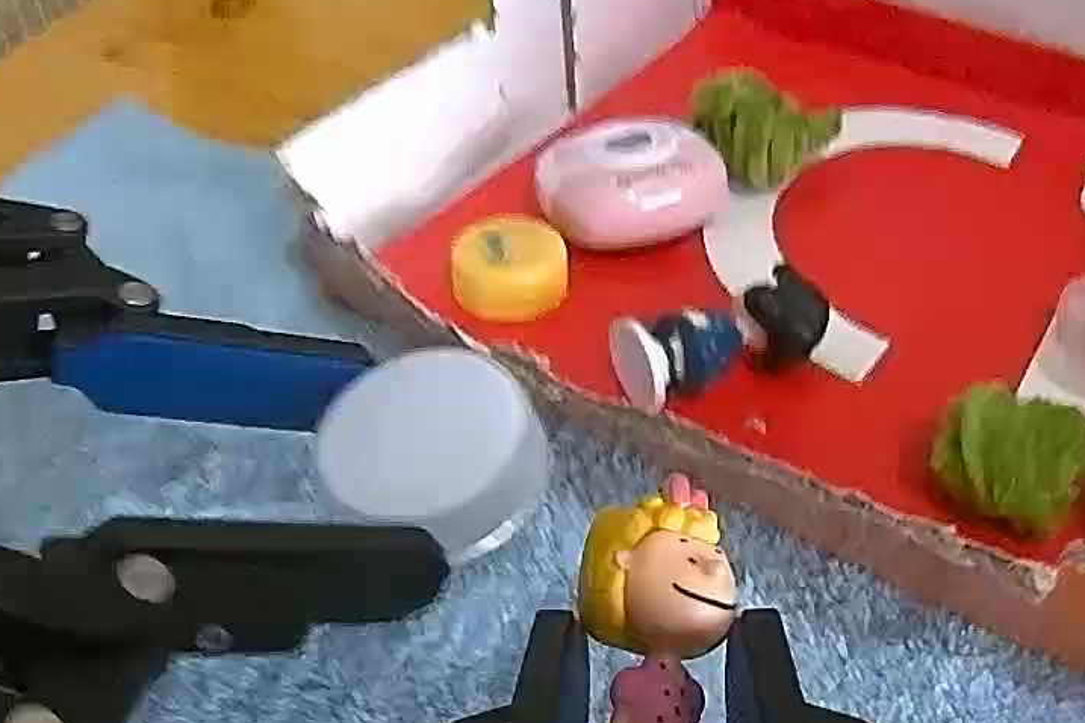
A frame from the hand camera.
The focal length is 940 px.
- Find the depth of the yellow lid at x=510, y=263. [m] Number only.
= 0.256
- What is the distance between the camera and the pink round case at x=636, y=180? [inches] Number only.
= 10.5
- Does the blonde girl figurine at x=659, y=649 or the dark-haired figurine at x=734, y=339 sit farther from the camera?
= dark-haired figurine
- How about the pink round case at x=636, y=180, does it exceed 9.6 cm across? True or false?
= False.
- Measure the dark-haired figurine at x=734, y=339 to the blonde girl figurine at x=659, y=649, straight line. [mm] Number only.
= 130
